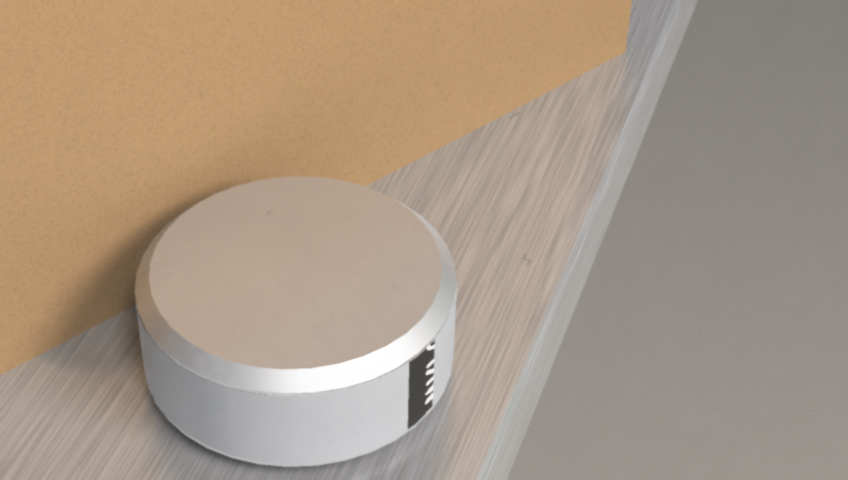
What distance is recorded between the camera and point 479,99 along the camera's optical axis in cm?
52.1

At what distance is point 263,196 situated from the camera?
442mm

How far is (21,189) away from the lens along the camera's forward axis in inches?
16.05

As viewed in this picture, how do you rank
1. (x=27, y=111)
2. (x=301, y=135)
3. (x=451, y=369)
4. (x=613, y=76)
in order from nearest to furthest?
(x=27, y=111), (x=451, y=369), (x=301, y=135), (x=613, y=76)

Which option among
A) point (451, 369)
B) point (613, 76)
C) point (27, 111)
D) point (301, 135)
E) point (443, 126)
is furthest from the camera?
point (613, 76)

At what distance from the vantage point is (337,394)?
394mm

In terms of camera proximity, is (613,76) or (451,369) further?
(613,76)

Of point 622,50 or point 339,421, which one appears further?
point 622,50

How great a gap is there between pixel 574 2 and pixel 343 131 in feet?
0.325

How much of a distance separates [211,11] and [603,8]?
17.0cm

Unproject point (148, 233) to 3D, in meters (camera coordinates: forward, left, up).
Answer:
(0.447, 0.077, 0.002)

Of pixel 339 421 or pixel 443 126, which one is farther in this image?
pixel 443 126

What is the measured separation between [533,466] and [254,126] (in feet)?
3.239

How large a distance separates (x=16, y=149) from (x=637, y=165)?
1.381m

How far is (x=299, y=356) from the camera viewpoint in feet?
1.295

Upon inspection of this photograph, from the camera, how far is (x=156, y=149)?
0.433 meters

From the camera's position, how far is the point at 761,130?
1.793 metres

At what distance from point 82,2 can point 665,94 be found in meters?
1.500

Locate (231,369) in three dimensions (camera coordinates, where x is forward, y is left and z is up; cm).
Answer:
(39.3, 4.7, -3.2)

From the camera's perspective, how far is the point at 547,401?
4.803 feet

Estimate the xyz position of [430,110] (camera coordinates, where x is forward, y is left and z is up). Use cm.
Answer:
(50.6, -0.2, 4.1)

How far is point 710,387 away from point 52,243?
1127 millimetres

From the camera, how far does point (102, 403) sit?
429mm
